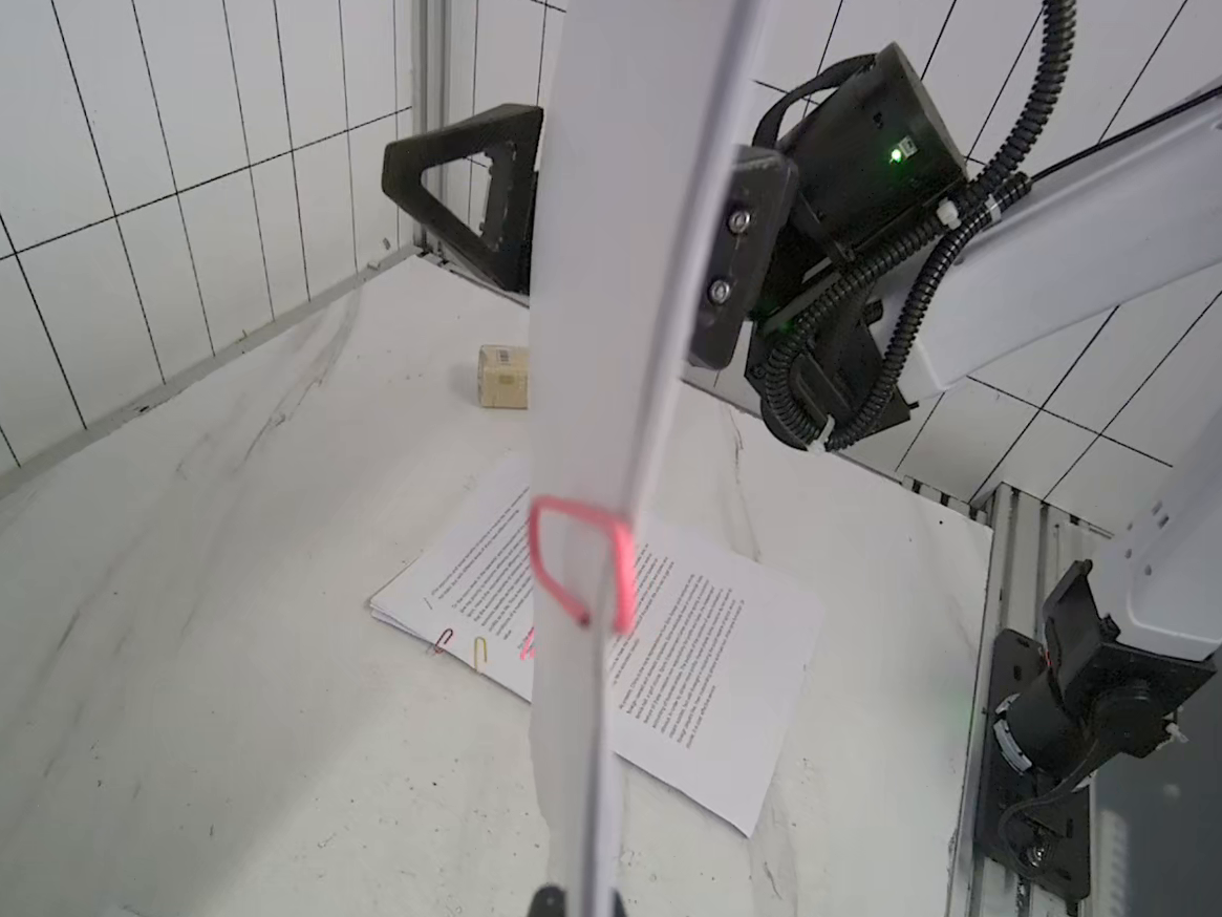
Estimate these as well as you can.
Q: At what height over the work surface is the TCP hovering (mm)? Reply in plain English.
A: The tool tip's height over the work surface is 324 millimeters.
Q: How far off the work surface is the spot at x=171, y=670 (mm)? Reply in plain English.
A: Relative to the work surface, the height of the spot at x=171, y=670 is 0 millimeters.
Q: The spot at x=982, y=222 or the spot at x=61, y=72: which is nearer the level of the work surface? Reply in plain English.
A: Of the spot at x=982, y=222 and the spot at x=61, y=72, the spot at x=61, y=72 is lower.
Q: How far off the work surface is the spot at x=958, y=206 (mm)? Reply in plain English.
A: Measured up from the work surface, the spot at x=958, y=206 is at 329 millimeters.
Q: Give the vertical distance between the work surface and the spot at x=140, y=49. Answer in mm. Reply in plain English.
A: The spot at x=140, y=49 is 232 millimeters above the work surface.
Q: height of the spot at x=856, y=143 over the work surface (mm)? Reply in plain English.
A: Relative to the work surface, the height of the spot at x=856, y=143 is 339 millimeters.
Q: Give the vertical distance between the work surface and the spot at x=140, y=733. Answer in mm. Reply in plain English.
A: Relative to the work surface, the height of the spot at x=140, y=733 is 0 millimeters.
